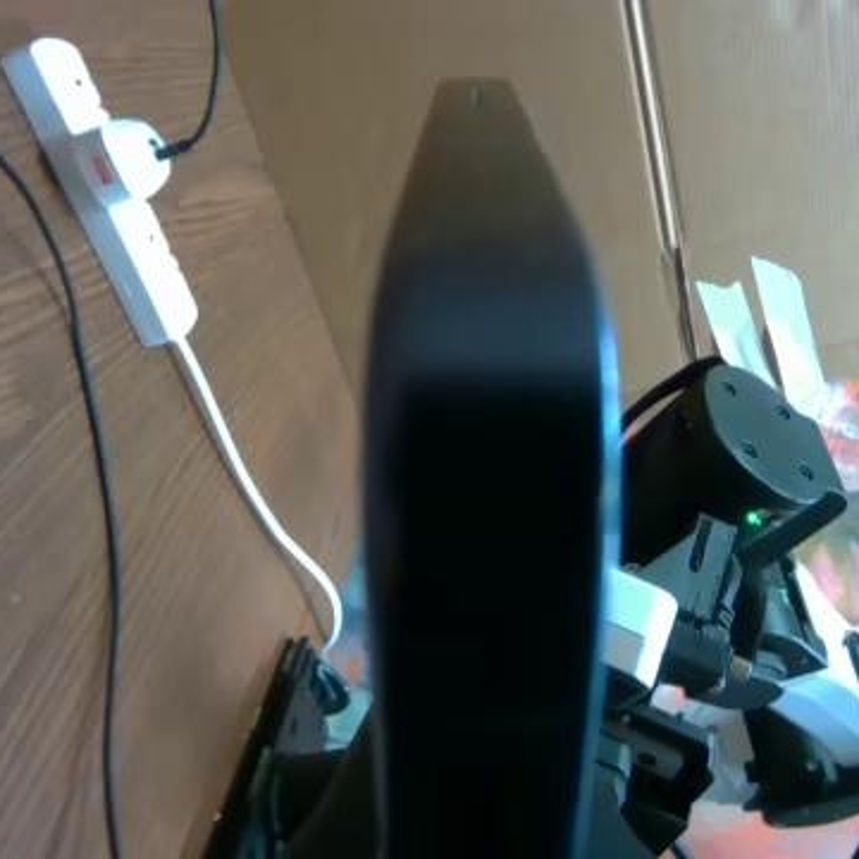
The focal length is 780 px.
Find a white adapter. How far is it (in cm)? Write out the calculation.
Location: (99, 146)
Opposite edges: (75, 207), (166, 161)
Size in pixels = sqrt((166 - 75)**2 + (207 - 161)**2) = 102 px
True size ~ 6.7 cm
Distance = focal length * true size / size in pixels = 780 * 6.7 / 102 = 51.2 cm
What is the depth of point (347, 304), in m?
0.96
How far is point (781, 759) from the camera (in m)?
0.49
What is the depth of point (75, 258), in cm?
50.8
